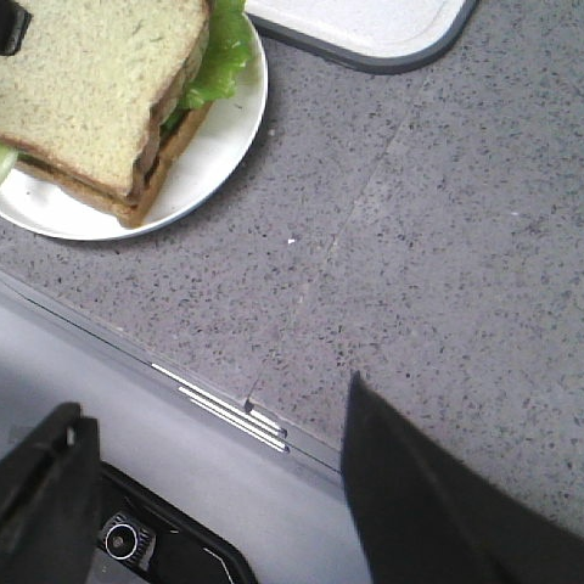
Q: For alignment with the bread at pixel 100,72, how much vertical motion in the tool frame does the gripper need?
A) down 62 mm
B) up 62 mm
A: B
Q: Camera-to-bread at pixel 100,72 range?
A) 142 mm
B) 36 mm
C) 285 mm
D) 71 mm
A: C
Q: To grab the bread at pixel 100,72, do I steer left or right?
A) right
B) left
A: B
